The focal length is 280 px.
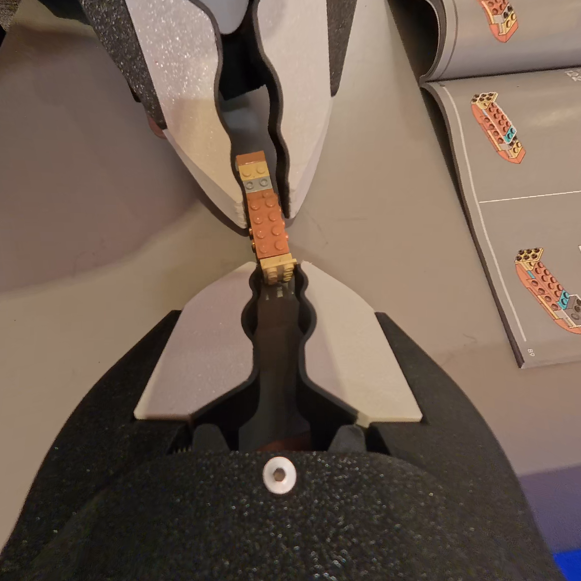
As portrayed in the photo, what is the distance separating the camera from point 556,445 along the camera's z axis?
14.1 cm

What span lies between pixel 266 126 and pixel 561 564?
10.46 inches

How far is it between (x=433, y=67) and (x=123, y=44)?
182mm

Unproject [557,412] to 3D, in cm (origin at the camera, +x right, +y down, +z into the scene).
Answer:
(13.3, 6.0, 14.5)

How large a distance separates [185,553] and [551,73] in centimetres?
30.5

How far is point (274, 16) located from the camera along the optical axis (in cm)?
9.5

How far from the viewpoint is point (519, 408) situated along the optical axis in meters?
0.145

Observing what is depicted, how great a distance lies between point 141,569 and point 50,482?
2.6 cm

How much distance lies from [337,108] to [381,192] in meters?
0.070

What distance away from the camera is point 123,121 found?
6.86 inches

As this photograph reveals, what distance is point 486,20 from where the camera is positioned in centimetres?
16.5

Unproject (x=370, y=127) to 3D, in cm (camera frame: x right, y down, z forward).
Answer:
(5.2, -10.9, 18.3)

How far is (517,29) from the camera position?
16.9 centimetres

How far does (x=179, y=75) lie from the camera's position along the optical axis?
98 millimetres

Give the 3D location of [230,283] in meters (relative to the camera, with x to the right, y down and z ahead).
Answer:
(-0.024, -0.003, 0.107)

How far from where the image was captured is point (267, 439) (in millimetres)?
134

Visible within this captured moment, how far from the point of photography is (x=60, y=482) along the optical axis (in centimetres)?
5.0

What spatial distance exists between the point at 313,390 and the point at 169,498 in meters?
0.037
